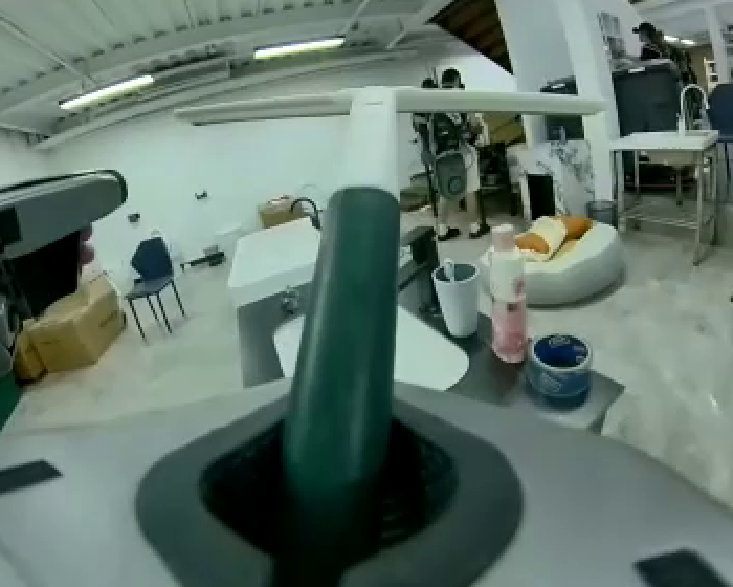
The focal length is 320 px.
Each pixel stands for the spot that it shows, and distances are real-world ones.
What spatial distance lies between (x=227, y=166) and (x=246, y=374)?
4.541 metres

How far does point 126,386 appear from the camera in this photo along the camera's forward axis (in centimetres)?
200.8

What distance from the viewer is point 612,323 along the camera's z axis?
1.552 m

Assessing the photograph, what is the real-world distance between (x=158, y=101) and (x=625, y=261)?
5497mm

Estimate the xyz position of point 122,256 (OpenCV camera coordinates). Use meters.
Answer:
(-3.791, -0.395, 4.133)

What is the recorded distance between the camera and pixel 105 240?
396.3 centimetres

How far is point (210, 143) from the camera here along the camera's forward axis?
4048mm

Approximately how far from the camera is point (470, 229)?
3.290m

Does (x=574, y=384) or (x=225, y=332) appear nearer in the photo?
(x=574, y=384)

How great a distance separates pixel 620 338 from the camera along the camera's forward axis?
1.445m

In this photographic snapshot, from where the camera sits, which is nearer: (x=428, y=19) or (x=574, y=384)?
(x=574, y=384)

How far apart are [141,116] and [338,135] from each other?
10.371 feet

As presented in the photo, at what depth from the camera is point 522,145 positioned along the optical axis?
10.590 ft

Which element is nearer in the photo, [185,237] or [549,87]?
[549,87]

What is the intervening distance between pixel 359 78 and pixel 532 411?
540.2 centimetres

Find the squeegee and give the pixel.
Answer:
[344, 279]

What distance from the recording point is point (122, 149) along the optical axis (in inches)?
142.22

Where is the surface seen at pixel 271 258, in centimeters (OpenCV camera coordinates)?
(-65.5, -22.4, 211.3)
